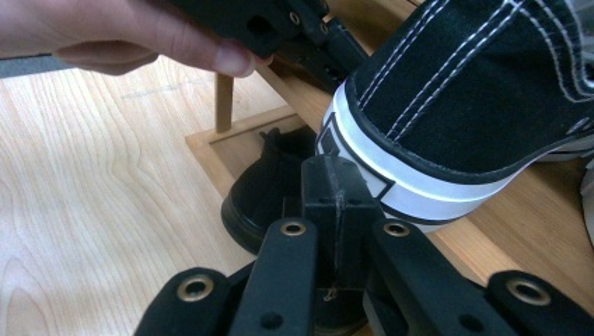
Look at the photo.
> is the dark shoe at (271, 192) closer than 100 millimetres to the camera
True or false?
False
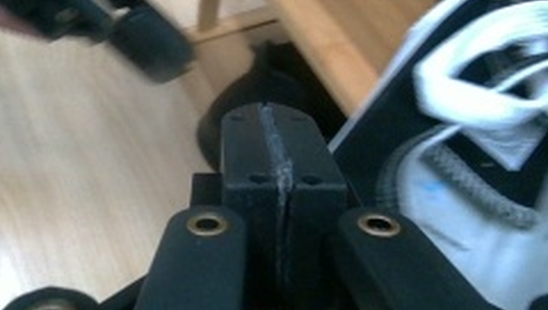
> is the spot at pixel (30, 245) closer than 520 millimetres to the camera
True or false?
True
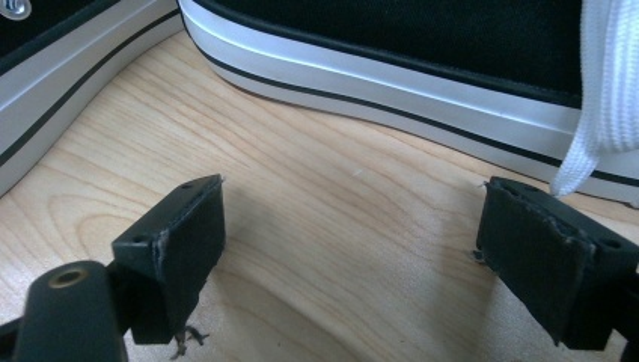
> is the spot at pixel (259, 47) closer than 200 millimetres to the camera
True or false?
True
